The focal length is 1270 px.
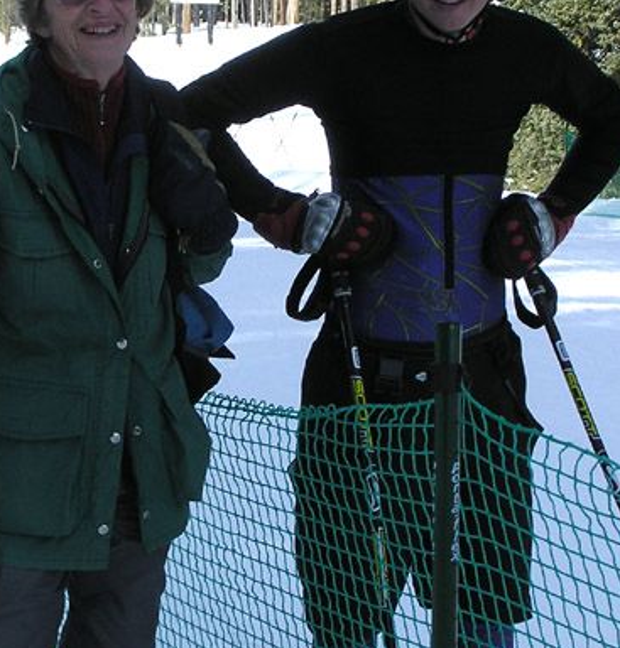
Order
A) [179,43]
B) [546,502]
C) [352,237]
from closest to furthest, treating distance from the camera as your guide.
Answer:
[352,237]
[546,502]
[179,43]

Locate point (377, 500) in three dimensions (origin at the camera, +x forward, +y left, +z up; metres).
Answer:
(2.70, -0.14, -0.37)

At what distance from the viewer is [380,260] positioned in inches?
112

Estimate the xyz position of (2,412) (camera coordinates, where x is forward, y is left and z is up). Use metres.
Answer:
(2.24, 0.55, -0.16)

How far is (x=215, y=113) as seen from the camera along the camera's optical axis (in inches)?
113

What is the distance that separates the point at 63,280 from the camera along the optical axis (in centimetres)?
221

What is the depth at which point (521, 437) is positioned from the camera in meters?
2.85

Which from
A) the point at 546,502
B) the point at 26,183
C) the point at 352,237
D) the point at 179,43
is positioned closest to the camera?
the point at 26,183

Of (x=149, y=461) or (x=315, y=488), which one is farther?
(x=315, y=488)

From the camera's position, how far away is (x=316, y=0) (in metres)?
48.1

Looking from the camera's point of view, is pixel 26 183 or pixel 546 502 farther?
pixel 546 502

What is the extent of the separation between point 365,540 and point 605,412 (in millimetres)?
4264

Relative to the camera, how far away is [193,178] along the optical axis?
2334 mm

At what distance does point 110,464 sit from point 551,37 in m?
1.45

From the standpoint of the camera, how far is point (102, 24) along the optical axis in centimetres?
221

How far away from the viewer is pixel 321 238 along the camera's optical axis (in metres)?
2.76

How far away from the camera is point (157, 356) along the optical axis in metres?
2.38

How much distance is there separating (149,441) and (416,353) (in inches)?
29.0

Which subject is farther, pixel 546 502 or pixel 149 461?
pixel 546 502

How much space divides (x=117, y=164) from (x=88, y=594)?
84cm

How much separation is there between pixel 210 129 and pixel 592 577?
8.39 ft

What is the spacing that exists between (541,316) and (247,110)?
883mm

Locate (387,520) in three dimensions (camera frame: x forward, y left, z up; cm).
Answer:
(269, -16, -41)
